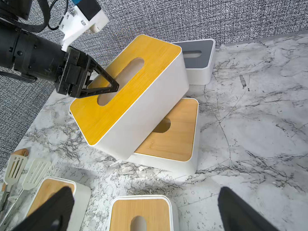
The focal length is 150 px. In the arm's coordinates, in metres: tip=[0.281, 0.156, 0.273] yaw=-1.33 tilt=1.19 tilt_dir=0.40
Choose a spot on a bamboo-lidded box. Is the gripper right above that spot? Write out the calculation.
Bamboo-lidded box: pixel (171, 134)
Going straight down, the gripper lands at: (197, 230)
Offset right in the image ≈ -0.009 m
Offset up in the image ≈ 0.136 m
Image right, in the arm's axes = (cos(yaw), sin(yaw)) = (cos(-1.33), sin(-1.33)) = (0.238, -0.971)
Image up, in the arm's axes = (-sin(yaw), cos(yaw)) = (0.971, 0.238)
Move = offset right * image right + offset up * image up = -0.009 * (0.238, -0.971) + 0.136 * (0.971, 0.238) = (0.130, 0.041) m
Goal = tip + move = (0.281, 0.156) + (0.130, 0.041) = (0.411, 0.197) m
Length of the move = sqrt(0.130^2 + 0.041^2) = 0.136 m
Lined up (within 0.02 m)? 0.136 >= 0.02, so no
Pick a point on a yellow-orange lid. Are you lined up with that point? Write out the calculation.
Yellow-orange lid: pixel (129, 91)
Going straight down, the gripper lands at: (197, 230)
Offset right in the image ≈ -0.050 m
Offset up in the image ≈ 0.157 m
Image right, in the arm's axes = (cos(yaw), sin(yaw)) = (cos(-1.33), sin(-1.33)) = (0.238, -0.971)
Image up, in the arm's axes = (-sin(yaw), cos(yaw)) = (0.971, 0.238)
Move = offset right * image right + offset up * image up = -0.050 * (0.238, -0.971) + 0.157 * (0.971, 0.238) = (0.141, 0.086) m
Goal = tip + move = (0.281, 0.156) + (0.141, 0.086) = (0.422, 0.242) m
Length of the move = sqrt(0.141^2 + 0.086^2) = 0.165 m
Lined up (within 0.02 m)? 0.165 >= 0.02, so no
